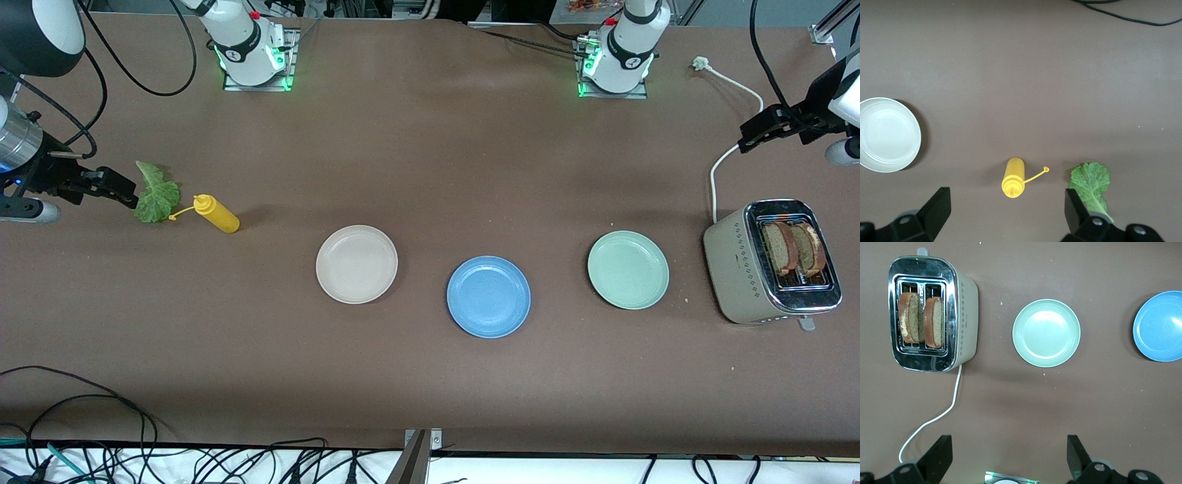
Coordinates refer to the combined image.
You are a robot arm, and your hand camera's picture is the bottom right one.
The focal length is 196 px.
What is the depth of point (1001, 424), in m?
0.661
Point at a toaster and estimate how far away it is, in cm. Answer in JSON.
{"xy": [966, 307], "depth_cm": 47.4}
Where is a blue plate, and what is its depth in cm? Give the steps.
Location: (1161, 325)
Edge pixels: (1157, 294), (1157, 361)
Apparent size = 361 - 294 = 67 px
Actual size: about 19.0 cm
Depth = focal length * actual size / apparent size = 196 * 19.0 / 67 = 55.6 cm
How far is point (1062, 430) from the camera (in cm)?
65.4
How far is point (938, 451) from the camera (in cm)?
12.6
